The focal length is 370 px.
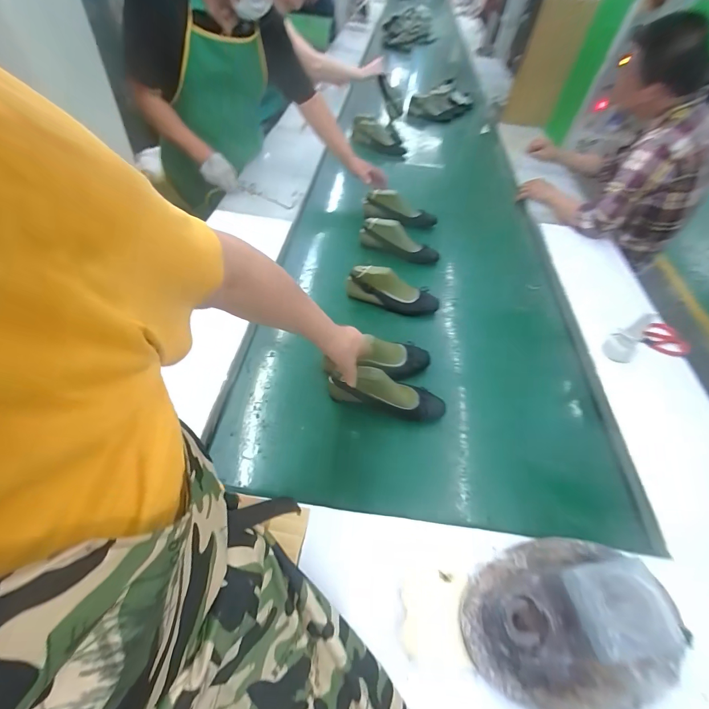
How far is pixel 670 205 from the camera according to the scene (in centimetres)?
128.9

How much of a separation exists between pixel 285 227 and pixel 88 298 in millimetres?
1054

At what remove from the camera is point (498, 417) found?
849mm

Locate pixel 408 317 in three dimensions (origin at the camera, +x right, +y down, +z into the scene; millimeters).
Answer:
(150, -101, 1008)

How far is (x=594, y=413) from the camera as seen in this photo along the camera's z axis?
2.758 feet

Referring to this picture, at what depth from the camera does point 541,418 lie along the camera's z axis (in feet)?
2.823

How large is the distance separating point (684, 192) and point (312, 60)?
5.480 feet

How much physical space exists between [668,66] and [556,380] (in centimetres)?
112.4

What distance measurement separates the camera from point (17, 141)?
5.83 inches

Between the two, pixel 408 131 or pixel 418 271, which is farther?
pixel 408 131

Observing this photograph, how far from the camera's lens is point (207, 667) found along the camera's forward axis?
34.6cm

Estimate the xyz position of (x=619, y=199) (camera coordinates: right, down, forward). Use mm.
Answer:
(916, -535, 1270)

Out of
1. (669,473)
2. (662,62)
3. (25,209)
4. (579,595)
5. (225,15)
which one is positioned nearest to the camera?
(25,209)

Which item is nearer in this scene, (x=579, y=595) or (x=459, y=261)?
(x=579, y=595)

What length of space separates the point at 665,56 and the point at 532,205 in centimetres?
52.8

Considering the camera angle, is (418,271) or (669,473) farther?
(418,271)

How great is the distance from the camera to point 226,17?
1003mm

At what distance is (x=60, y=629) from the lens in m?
0.161

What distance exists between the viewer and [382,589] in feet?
1.787

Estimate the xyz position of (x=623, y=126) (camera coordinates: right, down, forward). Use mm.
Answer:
(1290, -1095, 1767)

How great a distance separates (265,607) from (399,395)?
1.491ft

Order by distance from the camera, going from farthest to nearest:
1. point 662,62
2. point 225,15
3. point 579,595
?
point 662,62
point 225,15
point 579,595

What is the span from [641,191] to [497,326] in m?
0.747
